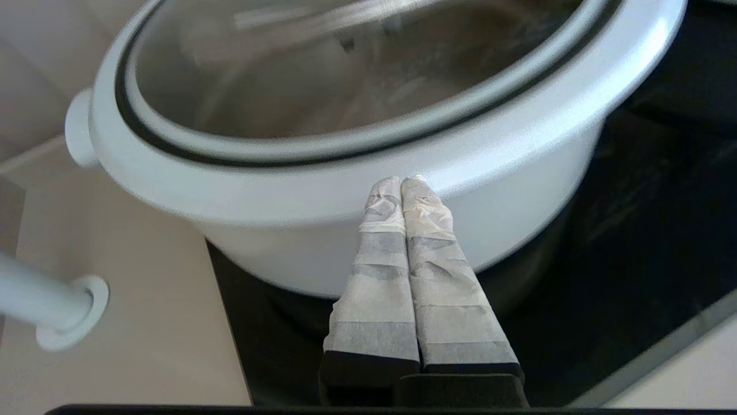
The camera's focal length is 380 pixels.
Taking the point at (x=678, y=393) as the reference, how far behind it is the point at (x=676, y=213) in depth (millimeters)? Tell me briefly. The point at (x=676, y=213) sits 48mm further back.
